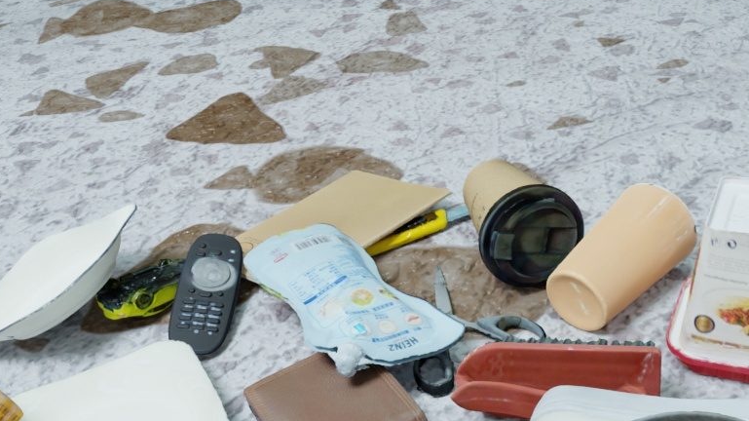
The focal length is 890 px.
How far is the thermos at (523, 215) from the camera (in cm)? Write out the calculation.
Edges: (511, 162), (511, 285)
True span parallel to the image plane: about 11.0 cm
Span in the image = 285 - 162 = 123 px
Distance from the camera = focal length * true span / span in the image = 890 * 11.0 / 123 = 79.6 cm
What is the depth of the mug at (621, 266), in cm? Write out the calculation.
Edges: (561, 317), (680, 199)
True span parallel to the image plane: about 13.9 cm
Span in the image = sqrt((680 - 561)^2 + (317 - 199)^2) = 168 px
Distance from the camera = focal length * true span / span in the image = 890 * 13.9 / 168 = 73.6 cm
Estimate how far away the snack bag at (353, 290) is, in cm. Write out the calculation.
Edges: (262, 242), (417, 359)
True span parallel to the image plane: about 15.6 cm
Span in the image = sqrt((417 - 262)^2 + (359 - 242)^2) = 194 px
Distance from the camera = focal length * true span / span in the image = 890 * 15.6 / 194 = 71.6 cm
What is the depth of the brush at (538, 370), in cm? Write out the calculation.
Edges: (455, 380), (661, 380)
True span parallel to the image plane: about 14.6 cm
Span in the image = 661 - 455 = 206 px
Distance from the camera = focal length * true span / span in the image = 890 * 14.6 / 206 = 63.1 cm
